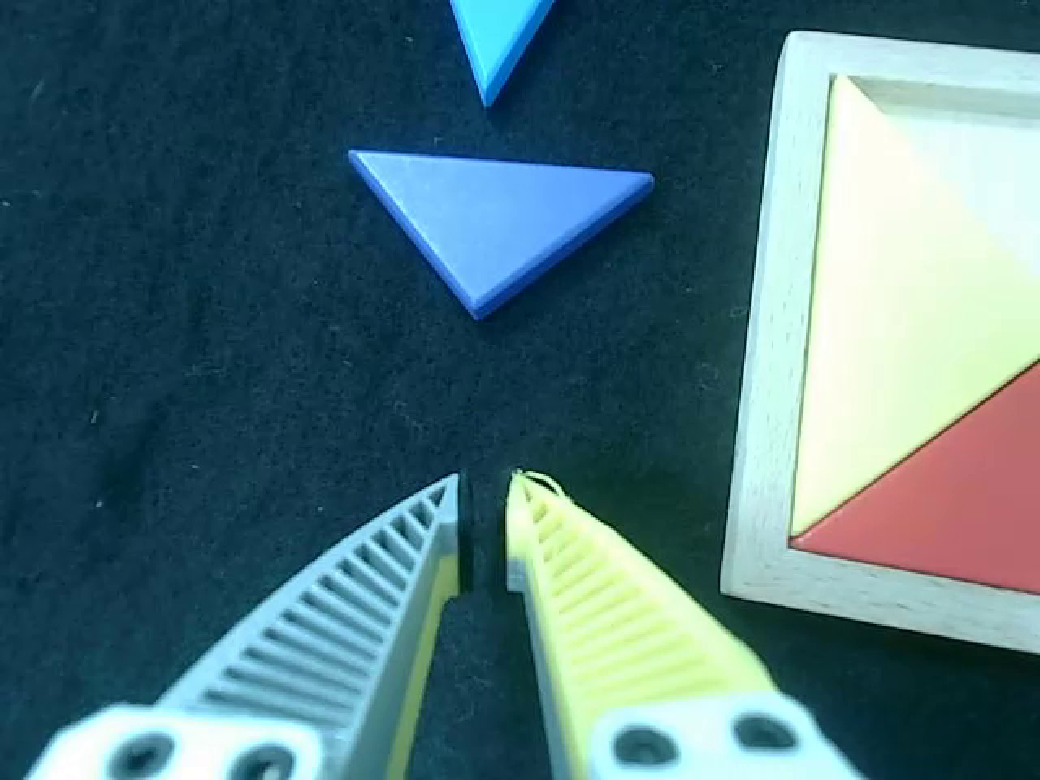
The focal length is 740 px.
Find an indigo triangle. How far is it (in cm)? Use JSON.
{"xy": [496, 220], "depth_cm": 15.2}
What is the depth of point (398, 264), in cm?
16.1
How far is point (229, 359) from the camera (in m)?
0.159
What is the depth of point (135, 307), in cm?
16.4
